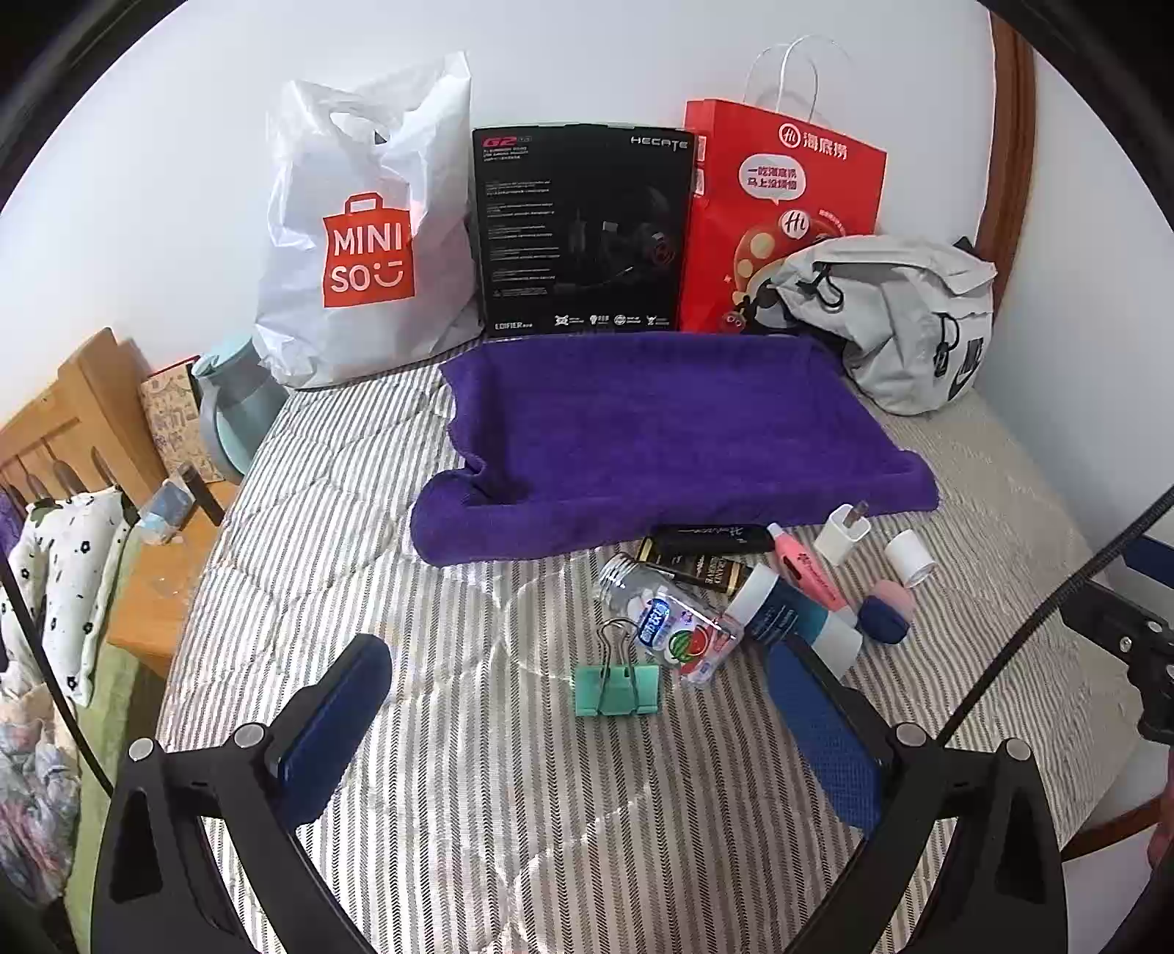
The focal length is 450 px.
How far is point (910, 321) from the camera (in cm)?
31.0
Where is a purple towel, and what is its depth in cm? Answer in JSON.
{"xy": [585, 439], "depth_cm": 33.6}
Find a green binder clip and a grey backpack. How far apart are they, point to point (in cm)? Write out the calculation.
Green binder clip: pixel (605, 690), depth ≈ 20.4 cm
Grey backpack: pixel (910, 310), depth ≈ 30.4 cm
Gap across the image ≈ 40.1 cm
Depth gap = 30.4 - 20.4 = 10.0 cm
Straight-line distance = √(gap across the image² + depth gap²) = √(40.1² + 10.0²) = 41.3 cm
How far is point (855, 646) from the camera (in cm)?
19.1
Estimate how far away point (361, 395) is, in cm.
39.7
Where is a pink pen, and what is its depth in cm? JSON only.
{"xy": [792, 555], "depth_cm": 25.7}
